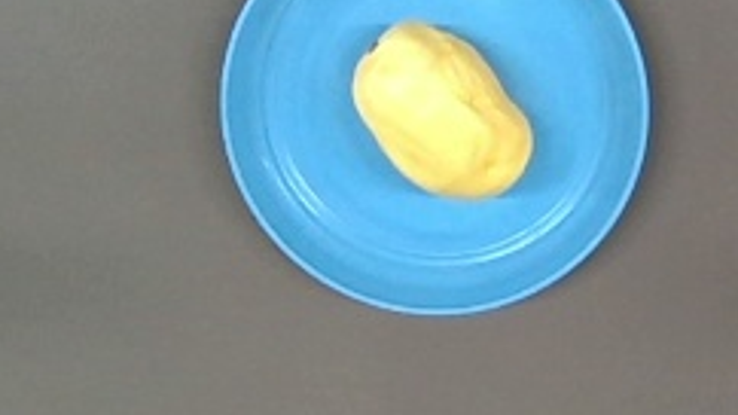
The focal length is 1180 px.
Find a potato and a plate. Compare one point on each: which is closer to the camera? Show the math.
Potato: pixel (443, 114), depth: about 51.6 cm
Plate: pixel (282, 147), depth: about 56.8 cm
Compare the depths: 51.6 < 56.8
Answer: potato
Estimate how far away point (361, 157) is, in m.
0.571
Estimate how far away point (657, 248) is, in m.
0.579
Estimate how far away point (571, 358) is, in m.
0.591
